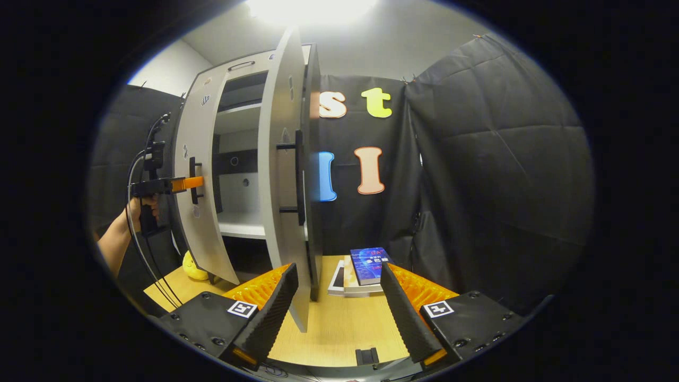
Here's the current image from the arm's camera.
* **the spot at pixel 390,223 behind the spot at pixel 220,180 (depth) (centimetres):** 8.1
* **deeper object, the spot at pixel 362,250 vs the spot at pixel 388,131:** spot at pixel 388,131
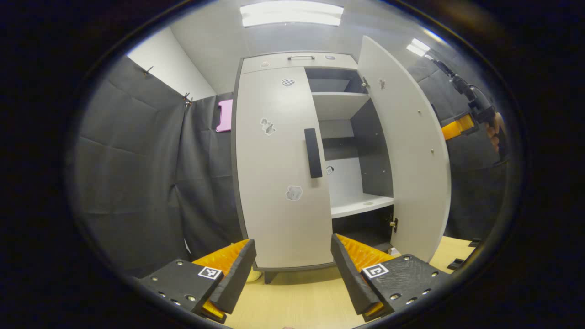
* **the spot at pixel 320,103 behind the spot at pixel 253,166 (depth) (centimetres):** 8.8
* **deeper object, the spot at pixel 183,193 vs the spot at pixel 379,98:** spot at pixel 183,193
